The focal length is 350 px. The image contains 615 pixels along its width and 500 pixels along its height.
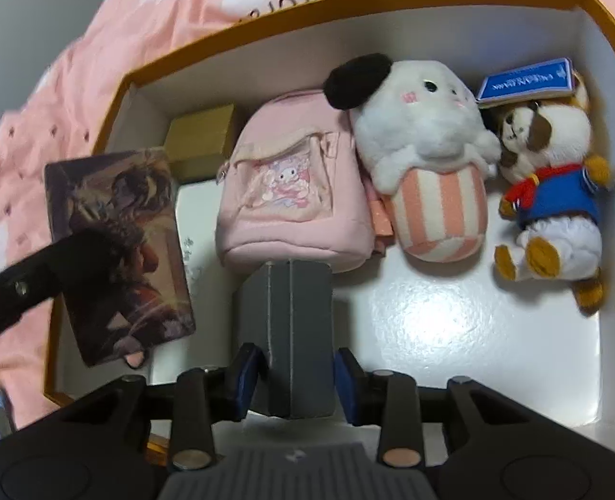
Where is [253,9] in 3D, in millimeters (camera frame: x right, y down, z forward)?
(-47, -222, 273)

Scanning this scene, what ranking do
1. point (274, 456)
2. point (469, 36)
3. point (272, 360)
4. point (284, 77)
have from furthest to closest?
point (284, 77), point (469, 36), point (272, 360), point (274, 456)

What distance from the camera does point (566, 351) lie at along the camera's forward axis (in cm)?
16.3

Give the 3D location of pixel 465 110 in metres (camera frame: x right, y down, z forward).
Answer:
(0.082, -0.073, 0.163)

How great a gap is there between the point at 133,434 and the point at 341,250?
13.5cm

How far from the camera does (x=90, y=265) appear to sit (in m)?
0.12

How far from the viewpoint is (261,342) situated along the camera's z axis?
0.14 m

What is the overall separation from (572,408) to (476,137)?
0.541ft

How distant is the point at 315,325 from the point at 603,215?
0.540ft

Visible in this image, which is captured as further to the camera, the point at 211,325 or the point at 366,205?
the point at 211,325

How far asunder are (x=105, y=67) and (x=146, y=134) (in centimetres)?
25.4

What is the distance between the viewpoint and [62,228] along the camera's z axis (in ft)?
0.40

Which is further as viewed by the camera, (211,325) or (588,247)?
(211,325)

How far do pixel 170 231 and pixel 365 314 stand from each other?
12.6 cm

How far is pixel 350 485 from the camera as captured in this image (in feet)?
0.15

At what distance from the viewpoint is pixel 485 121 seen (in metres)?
0.19

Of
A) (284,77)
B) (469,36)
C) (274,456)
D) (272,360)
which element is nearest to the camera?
(274,456)

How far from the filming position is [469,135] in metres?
0.16

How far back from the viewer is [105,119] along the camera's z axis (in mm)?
198

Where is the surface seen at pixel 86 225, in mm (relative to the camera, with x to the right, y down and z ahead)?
(-91, -11, 128)

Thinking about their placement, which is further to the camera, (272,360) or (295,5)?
(295,5)

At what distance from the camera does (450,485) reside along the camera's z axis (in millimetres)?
46

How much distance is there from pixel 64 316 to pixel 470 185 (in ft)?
0.75
